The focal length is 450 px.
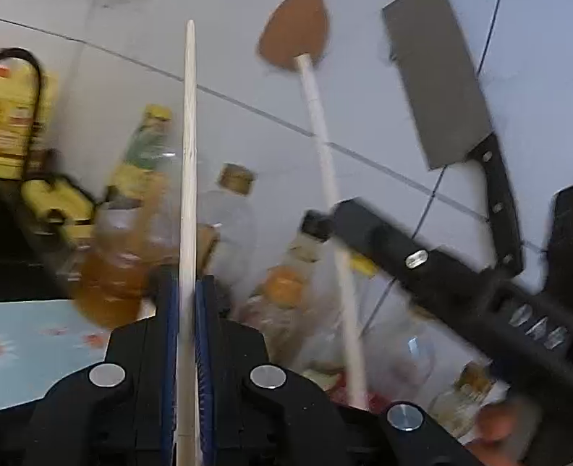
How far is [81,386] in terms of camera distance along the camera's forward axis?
7.3 cm

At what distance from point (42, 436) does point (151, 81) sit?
696 millimetres

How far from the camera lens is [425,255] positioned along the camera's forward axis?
6.70 inches

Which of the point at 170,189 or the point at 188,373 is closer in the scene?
the point at 188,373

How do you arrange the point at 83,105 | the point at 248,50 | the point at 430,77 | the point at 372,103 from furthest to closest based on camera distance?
the point at 83,105 → the point at 248,50 → the point at 372,103 → the point at 430,77

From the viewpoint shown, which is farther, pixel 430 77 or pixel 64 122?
pixel 64 122

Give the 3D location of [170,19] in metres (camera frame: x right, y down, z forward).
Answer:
(-0.178, -0.344, 0.646)

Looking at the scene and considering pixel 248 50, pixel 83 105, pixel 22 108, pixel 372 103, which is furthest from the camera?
pixel 83 105

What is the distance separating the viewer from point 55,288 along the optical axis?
561 millimetres

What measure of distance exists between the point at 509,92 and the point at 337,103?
0.19m

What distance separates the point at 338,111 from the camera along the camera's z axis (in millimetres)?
479

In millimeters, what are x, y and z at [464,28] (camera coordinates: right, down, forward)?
(189, -192, 390)

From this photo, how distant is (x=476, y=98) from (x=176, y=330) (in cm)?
37.2

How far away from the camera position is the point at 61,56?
0.80 m

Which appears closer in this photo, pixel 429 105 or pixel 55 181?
pixel 429 105

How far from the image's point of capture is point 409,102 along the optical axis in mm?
428

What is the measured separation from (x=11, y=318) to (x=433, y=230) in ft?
1.53

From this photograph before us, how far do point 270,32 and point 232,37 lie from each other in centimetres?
7.7

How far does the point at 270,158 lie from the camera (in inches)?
20.97

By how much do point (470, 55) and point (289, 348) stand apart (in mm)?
330

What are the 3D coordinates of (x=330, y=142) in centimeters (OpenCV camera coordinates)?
(5.1, -9.8, 48.5)

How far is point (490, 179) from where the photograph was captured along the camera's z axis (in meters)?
0.37

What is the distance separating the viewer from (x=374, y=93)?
453mm
